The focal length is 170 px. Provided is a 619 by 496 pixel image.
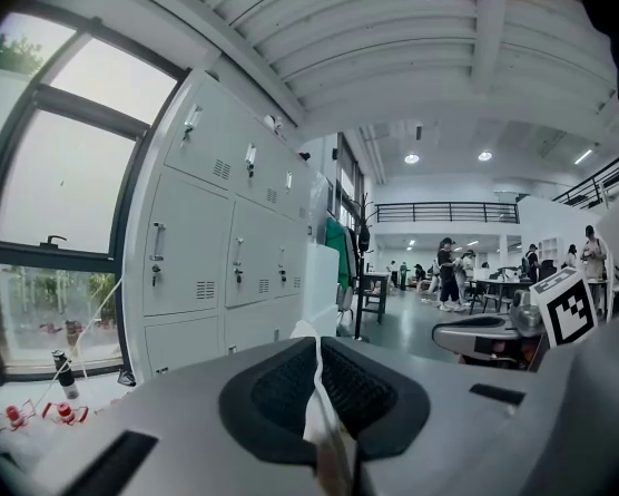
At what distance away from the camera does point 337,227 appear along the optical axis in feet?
6.576

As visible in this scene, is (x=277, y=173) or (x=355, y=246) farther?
(x=355, y=246)

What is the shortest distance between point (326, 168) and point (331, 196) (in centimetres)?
46.1

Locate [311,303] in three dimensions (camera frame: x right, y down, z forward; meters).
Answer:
(0.010, 0.381, 1.109)

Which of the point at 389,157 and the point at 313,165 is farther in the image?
the point at 389,157

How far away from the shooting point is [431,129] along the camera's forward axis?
12.275ft

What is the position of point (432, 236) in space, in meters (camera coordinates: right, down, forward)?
(4.374, -0.432, 5.161)

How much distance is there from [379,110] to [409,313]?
3364 millimetres

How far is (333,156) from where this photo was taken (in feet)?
9.278

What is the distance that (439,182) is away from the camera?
509.8cm

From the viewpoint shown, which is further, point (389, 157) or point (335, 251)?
point (389, 157)

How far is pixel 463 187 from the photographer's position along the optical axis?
4.676 metres

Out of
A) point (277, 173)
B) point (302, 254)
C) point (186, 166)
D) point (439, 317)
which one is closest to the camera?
point (186, 166)

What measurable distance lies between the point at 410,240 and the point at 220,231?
20.714ft

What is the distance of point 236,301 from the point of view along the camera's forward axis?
65.8cm

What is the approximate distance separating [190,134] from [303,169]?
0.764m

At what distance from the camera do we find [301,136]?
1.921 meters

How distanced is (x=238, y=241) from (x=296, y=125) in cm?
183.0

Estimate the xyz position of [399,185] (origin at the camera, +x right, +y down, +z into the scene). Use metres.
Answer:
(3.372, -2.400, 5.716)

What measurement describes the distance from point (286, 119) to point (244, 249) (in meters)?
1.744

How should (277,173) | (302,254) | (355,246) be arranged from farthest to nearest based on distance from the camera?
(355,246), (302,254), (277,173)

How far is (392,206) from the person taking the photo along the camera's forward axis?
5.623 m

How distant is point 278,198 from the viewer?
2.951ft
